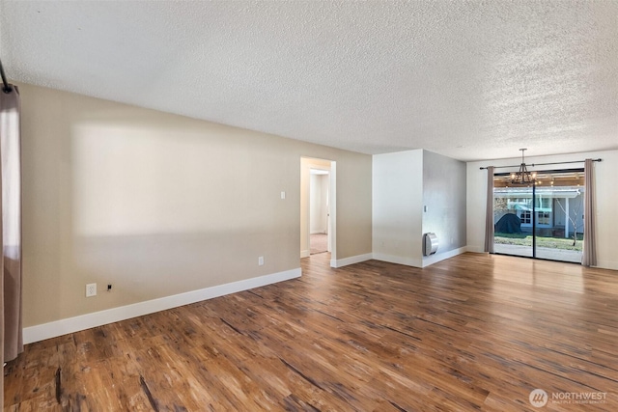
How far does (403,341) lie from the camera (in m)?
2.63

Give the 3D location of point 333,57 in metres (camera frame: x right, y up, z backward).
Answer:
(0.18, 1.09, -2.05)

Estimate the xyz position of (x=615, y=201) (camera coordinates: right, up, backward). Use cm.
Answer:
(591, 9, -542)

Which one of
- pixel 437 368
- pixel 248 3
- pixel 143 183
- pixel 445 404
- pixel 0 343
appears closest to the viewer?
pixel 0 343

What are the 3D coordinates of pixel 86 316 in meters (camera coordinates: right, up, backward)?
(-2.25, -1.12, -2.84)

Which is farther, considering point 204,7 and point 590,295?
point 590,295

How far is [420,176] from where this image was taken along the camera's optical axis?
546cm

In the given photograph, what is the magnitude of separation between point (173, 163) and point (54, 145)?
3.52ft

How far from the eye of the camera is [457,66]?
2158mm

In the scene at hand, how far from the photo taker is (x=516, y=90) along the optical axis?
8.48 ft

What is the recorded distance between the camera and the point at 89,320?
285cm

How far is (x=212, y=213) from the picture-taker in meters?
3.75

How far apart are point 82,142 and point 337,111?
2679 mm

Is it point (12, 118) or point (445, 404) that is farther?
point (12, 118)

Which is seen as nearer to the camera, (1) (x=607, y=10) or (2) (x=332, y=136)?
(1) (x=607, y=10)

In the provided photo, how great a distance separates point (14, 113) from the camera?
226 centimetres

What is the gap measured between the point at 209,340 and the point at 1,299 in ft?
5.49

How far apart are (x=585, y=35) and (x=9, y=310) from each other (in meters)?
4.54

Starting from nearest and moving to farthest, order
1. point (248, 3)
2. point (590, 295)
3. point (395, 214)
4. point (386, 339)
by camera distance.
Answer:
point (248, 3)
point (386, 339)
point (590, 295)
point (395, 214)

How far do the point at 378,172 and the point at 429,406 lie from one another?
489 centimetres

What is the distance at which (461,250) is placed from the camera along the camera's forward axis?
23.3ft

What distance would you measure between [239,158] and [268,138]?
621 millimetres

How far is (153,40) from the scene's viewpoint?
185cm
